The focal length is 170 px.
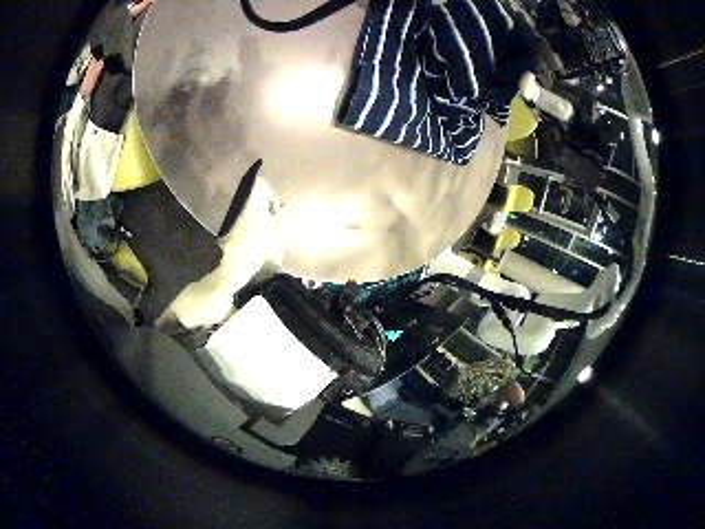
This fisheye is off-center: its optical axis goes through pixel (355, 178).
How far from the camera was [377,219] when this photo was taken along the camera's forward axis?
0.220 metres

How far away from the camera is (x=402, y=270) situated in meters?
0.287

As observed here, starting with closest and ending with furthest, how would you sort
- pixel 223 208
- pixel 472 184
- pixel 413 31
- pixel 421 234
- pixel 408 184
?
pixel 223 208, pixel 413 31, pixel 408 184, pixel 421 234, pixel 472 184

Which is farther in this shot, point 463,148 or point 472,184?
point 472,184

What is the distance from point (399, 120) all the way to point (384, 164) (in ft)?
0.187

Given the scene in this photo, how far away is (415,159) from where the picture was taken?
0.229 m

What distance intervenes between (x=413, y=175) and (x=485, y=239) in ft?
11.319

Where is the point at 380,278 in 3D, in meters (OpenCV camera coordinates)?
(0.043, 0.174, 0.260)

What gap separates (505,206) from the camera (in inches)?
83.42

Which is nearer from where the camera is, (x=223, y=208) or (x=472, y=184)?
(x=223, y=208)

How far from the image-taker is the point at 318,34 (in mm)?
127

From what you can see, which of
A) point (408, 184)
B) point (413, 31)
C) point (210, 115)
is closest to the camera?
point (210, 115)

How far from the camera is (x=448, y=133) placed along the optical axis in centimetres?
23.8

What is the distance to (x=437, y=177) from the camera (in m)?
0.267

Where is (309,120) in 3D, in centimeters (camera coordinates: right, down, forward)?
(-4.2, -5.4, 14.7)

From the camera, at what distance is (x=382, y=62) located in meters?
0.153

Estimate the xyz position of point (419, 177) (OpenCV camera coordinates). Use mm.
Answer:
(98, -2, 243)

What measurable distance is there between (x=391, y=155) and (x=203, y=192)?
204 mm

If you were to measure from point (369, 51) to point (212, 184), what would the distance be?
0.640 feet

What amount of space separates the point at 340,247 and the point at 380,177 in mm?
102

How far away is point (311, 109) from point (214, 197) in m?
0.120

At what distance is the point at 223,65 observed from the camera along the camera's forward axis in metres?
0.097

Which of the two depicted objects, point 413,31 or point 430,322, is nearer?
point 413,31
